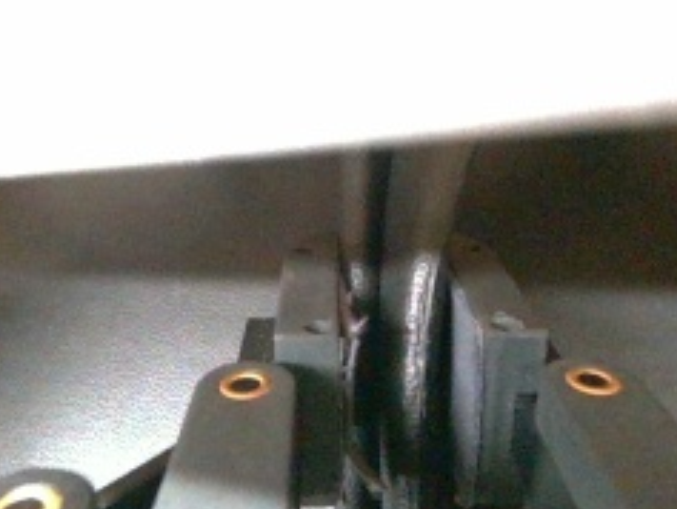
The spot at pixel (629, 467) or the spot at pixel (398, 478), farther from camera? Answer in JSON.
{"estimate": "spot at pixel (398, 478)"}
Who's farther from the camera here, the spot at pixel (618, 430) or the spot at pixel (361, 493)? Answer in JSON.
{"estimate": "spot at pixel (361, 493)"}
